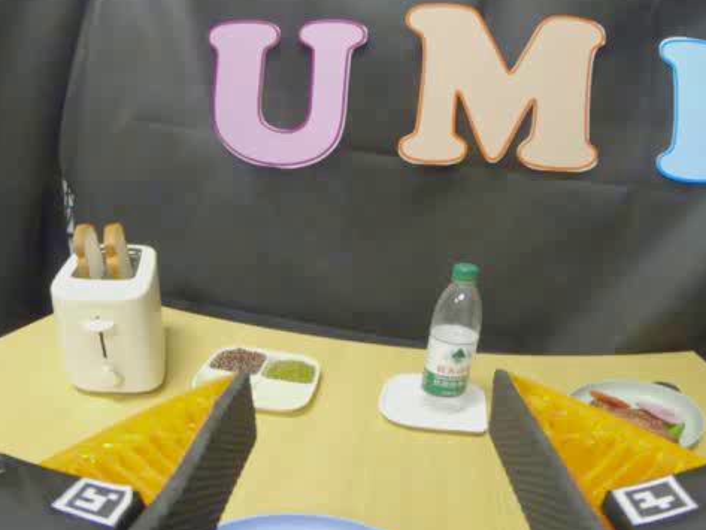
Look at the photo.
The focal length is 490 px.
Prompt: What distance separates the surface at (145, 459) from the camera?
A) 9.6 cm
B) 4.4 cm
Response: A)

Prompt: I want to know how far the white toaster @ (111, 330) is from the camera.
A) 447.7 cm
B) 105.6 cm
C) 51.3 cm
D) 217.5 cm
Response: C)

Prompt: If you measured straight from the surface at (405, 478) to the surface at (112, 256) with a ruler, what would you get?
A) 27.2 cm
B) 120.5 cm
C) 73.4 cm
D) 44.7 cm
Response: D)

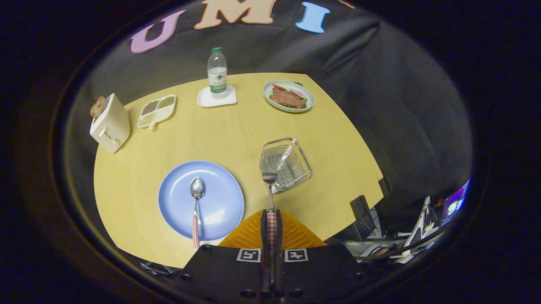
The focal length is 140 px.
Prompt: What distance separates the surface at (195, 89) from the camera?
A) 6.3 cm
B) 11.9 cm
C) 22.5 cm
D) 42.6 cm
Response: D)

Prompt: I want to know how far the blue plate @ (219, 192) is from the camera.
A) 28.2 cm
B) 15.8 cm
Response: A)

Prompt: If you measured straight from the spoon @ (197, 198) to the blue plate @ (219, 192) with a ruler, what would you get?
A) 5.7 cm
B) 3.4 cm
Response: A)

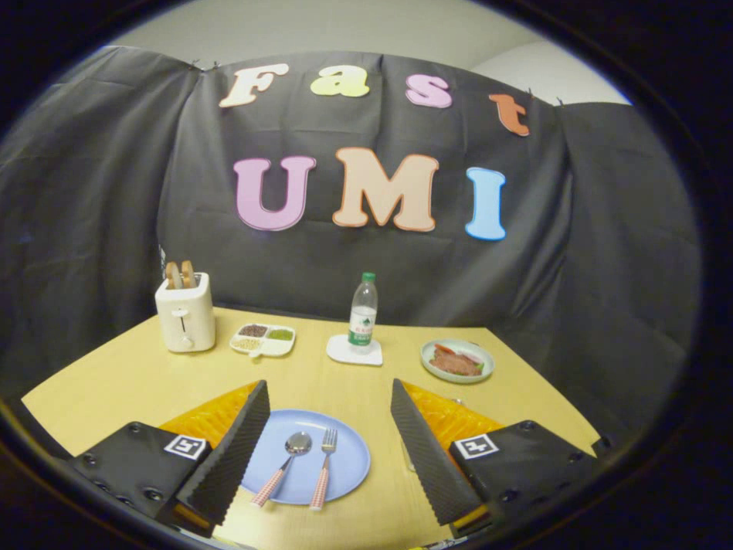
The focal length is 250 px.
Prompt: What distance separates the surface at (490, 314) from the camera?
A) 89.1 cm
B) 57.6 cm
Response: A)

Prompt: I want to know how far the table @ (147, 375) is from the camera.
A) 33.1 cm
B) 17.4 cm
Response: A)

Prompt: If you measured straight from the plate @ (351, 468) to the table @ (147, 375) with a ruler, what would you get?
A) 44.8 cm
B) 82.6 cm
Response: A)

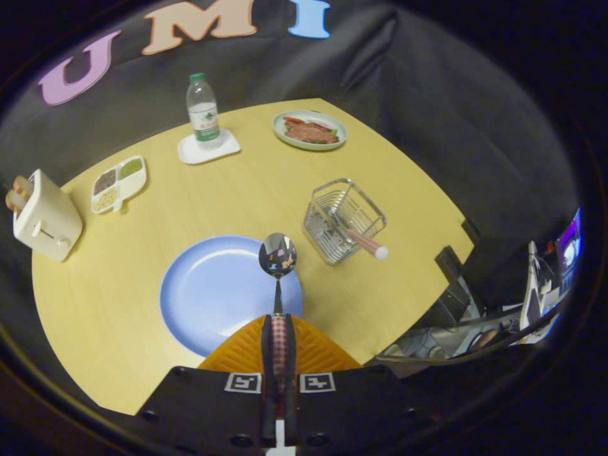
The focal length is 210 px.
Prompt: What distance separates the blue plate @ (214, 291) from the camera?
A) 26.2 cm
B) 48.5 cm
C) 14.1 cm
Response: A)

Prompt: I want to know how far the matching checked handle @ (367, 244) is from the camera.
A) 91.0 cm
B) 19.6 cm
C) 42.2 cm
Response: B)

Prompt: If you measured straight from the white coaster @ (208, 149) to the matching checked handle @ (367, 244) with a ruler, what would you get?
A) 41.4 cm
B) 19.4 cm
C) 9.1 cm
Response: A)

